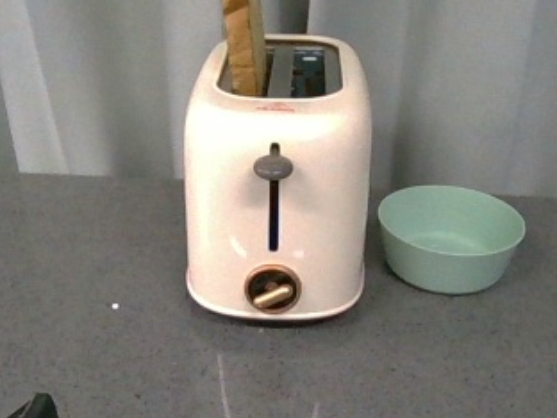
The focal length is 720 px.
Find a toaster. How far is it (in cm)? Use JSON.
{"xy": [277, 165], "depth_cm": 43.9}
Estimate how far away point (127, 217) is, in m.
0.691
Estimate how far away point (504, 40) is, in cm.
64.9
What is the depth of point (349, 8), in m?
0.639
